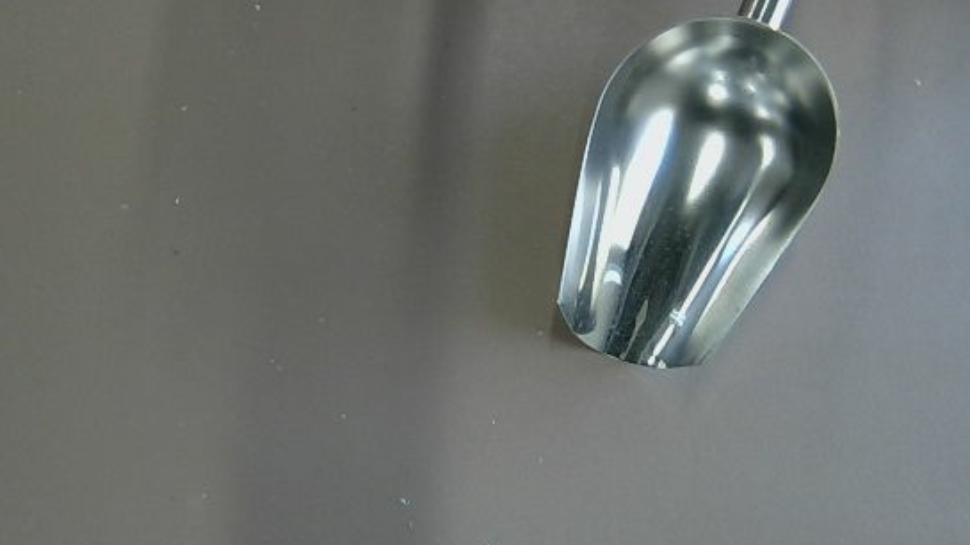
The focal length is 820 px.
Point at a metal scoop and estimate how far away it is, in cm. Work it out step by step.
Pixel: (702, 189)
Edges: (613, 74), (836, 148)
Apparent size = √((836 − 613)² + (148 − 74)²) = 235 px
Real size ≈ 9.5 cm
Depth = focal length × real size / apparent size = 820 × 9.5 / 235 = 33.1 cm
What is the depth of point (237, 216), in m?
0.375
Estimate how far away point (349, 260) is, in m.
0.373
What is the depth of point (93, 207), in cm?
37.7
